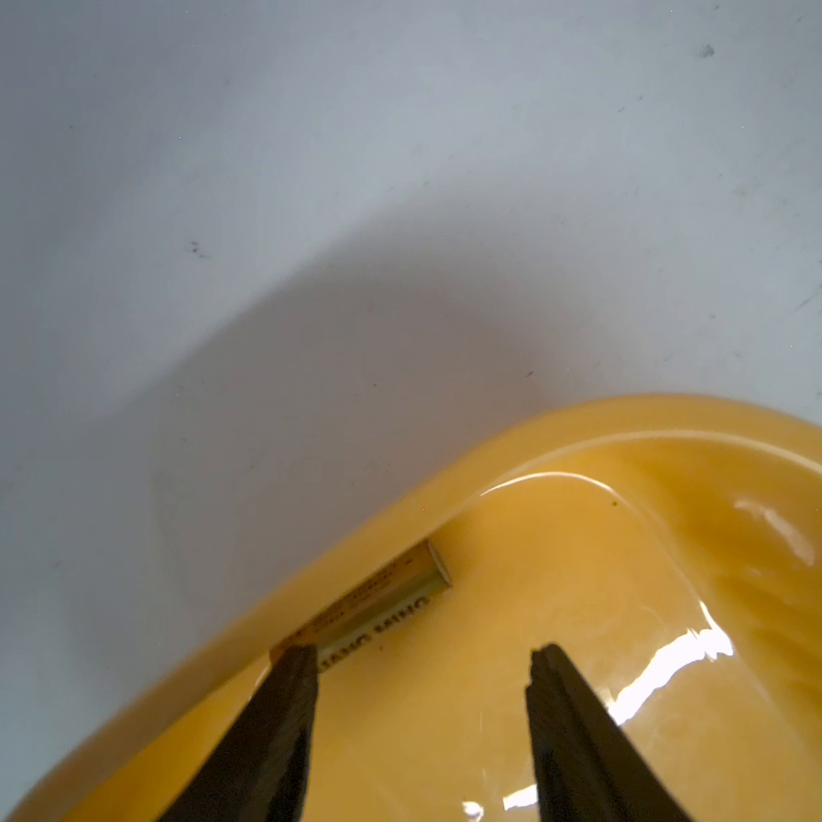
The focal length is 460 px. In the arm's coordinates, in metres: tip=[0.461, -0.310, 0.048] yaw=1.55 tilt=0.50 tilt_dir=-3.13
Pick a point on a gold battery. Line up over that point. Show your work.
Gold battery: pixel (397, 592)
Going straight down, the gripper lands at: (428, 607)
Gap right in the image ~ -0.007 m
Gap up in the image ~ 0.009 m
Image right, in the arm's axes = (cos(yaw), sin(yaw)) = (cos(1.55), sin(1.55)) = (0.021, 1.000)
Image up, in the arm's axes = (-sin(yaw), cos(yaw)) = (-1.000, 0.021)
Move = gap right * image right + gap up * image up = -0.007 * (0.021, 1.000) + 0.009 * (-1.000, 0.021) = (-0.009, -0.007) m
Goal = tip + move = (0.461, -0.310) + (-0.009, -0.007) = (0.452, -0.317) m
Distance to move = sqrt((-0.009)**2 + (-0.007)**2) = 0.011 m
Lined up to begin with (within 0.02 m)? 0.011 < 0.02, so yes
